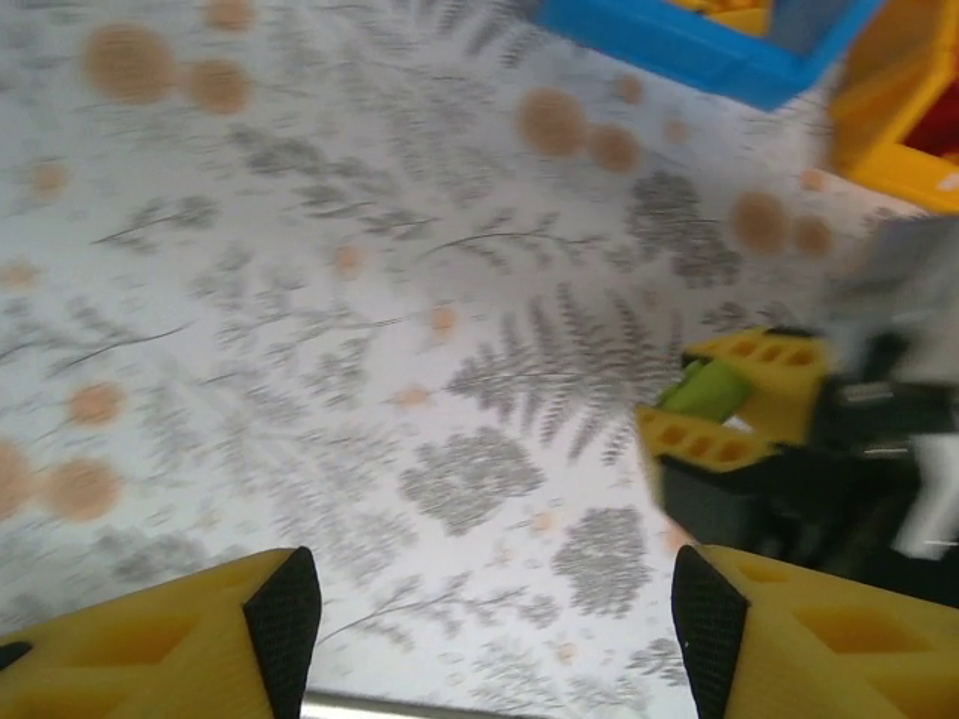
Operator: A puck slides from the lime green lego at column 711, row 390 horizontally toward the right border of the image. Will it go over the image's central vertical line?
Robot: No
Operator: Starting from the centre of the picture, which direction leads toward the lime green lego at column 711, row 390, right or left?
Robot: Right
